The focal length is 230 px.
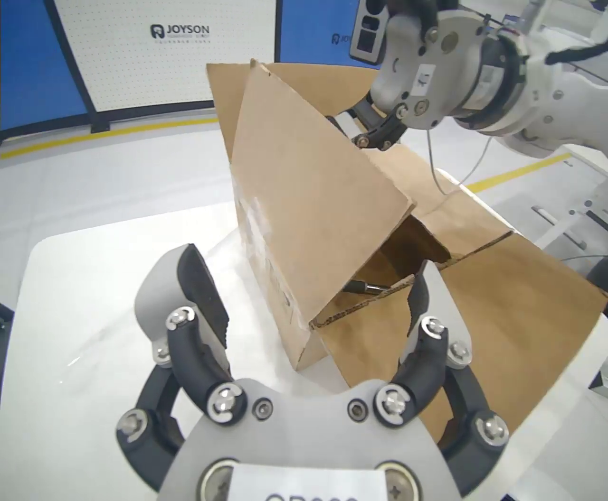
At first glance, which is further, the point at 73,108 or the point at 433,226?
the point at 73,108

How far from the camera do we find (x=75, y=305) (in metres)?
0.305

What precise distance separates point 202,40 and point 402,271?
2207 millimetres

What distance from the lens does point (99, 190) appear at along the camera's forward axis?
125.0cm

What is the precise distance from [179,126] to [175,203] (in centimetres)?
94.8

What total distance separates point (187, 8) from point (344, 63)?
1.445m

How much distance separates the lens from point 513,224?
163.2 cm

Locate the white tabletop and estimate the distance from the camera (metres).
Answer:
(95,283), 0.328 metres

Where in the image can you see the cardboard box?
[305,189]

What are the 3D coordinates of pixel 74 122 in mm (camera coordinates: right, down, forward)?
(-1763, -954, 1547)

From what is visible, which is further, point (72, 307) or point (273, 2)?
point (273, 2)

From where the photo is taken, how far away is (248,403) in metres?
0.056

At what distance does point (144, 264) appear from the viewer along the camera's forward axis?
0.361m

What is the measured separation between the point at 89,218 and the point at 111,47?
48.22 inches

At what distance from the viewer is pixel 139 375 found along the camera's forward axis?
269mm

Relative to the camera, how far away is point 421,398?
2.48 inches

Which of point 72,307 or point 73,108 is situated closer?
point 72,307

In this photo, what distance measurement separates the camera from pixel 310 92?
1.037 feet

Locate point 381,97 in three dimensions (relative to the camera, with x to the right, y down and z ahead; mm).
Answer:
(51, -109, 158)
